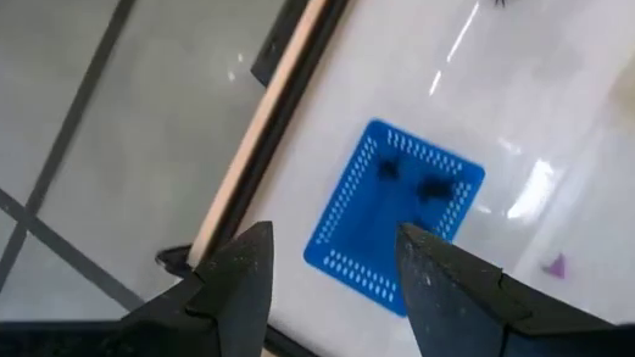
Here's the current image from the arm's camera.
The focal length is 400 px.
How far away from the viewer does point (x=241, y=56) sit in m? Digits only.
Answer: 1.37
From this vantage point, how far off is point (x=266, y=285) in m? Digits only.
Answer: 0.09
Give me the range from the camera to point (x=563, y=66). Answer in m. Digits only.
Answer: 0.39
